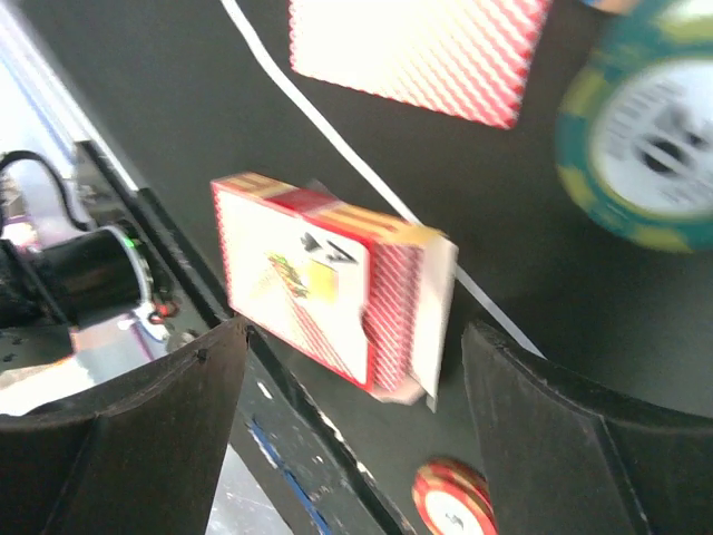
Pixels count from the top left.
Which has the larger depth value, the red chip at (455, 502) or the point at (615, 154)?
red chip at (455, 502)
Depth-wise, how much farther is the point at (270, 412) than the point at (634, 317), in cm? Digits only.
17.8
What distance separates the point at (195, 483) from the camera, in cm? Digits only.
10.4
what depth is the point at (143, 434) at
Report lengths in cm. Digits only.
7.9
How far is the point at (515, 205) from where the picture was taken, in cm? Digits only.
12.4
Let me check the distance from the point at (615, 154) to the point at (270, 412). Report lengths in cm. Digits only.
26.3
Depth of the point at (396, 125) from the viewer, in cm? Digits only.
14.1
